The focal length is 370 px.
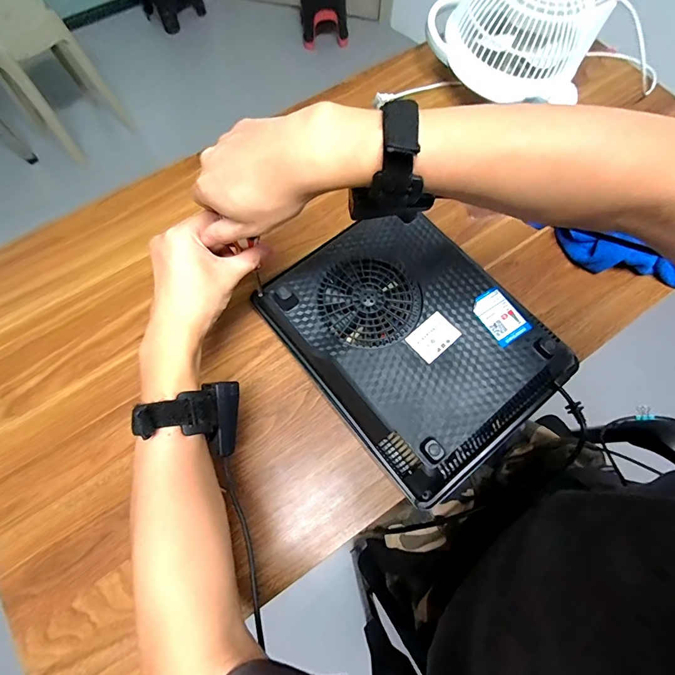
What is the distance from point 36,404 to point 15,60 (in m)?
1.523

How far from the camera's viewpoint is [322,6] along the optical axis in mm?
1821

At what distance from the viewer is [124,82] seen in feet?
6.007

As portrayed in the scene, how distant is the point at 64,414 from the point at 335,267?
0.384 m

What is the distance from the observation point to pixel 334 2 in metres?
1.817

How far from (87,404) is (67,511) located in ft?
0.402

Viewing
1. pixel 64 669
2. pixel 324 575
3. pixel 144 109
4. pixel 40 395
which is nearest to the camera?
pixel 64 669

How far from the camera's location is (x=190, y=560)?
0.253m

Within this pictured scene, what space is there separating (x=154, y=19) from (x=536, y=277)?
2555 mm

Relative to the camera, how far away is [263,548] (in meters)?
0.417

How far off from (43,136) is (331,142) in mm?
1966

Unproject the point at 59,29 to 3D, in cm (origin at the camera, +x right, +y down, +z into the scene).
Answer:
(-98.8, -109.3, 132.3)

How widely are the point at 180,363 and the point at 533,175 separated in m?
0.291

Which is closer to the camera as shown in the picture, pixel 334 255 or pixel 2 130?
pixel 334 255

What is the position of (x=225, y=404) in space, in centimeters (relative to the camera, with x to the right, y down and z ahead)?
(-10.6, 6.3, 35.1)

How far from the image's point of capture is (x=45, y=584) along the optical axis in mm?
402

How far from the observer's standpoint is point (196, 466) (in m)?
0.289

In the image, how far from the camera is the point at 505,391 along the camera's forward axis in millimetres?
417

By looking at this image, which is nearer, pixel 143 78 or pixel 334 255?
pixel 334 255

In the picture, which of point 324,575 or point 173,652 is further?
point 324,575

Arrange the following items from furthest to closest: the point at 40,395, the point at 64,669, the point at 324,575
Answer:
the point at 324,575, the point at 40,395, the point at 64,669

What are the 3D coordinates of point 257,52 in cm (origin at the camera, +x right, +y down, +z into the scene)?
(-40.7, -144.1, 188.7)

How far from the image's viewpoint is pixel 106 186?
1794 millimetres
